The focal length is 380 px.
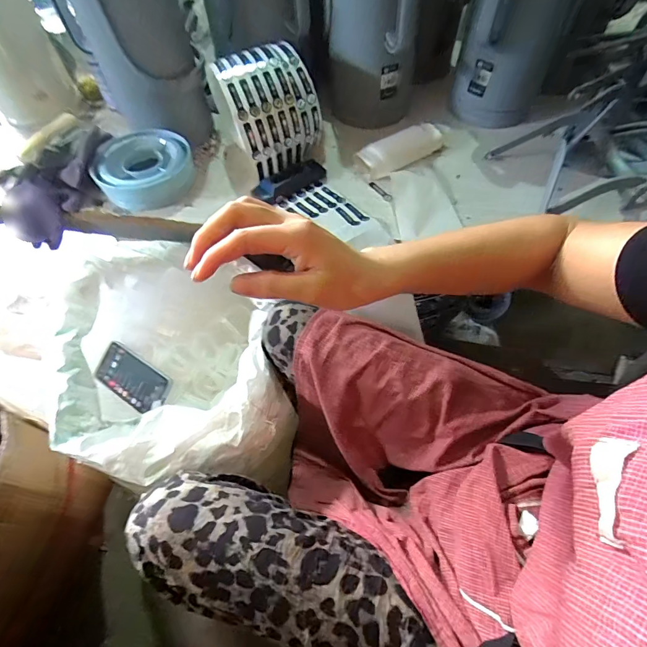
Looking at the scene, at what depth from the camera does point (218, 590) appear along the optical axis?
0.389m

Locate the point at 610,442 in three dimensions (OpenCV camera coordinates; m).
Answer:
(0.180, 0.075, 0.241)

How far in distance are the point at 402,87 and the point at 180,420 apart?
2.453 feet

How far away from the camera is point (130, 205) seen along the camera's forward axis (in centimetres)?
62.4

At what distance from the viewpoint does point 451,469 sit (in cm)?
49.3

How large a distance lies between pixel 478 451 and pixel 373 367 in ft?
0.554

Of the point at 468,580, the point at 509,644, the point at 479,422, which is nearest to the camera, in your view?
the point at 509,644

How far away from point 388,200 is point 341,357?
11.39 inches

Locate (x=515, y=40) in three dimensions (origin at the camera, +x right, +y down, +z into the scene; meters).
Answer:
(0.311, -0.458, 0.622)

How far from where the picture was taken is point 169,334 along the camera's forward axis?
27.33 inches

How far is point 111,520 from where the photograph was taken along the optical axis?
35.06 inches

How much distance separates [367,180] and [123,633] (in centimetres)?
94.0

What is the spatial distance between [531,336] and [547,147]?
61.1cm

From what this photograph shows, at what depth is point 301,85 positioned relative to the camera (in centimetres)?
57.8

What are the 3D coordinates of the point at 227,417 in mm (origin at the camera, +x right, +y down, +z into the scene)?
(-132, 130, 529)

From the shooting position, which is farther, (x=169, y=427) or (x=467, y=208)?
(x=467, y=208)

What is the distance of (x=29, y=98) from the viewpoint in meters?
0.731

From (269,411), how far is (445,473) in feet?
0.847

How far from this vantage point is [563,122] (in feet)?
2.099

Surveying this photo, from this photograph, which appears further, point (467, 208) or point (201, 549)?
point (467, 208)

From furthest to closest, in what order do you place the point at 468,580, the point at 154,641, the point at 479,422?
1. the point at 154,641
2. the point at 479,422
3. the point at 468,580

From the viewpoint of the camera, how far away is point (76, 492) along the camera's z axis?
76.0cm

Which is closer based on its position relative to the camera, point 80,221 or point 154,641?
point 80,221
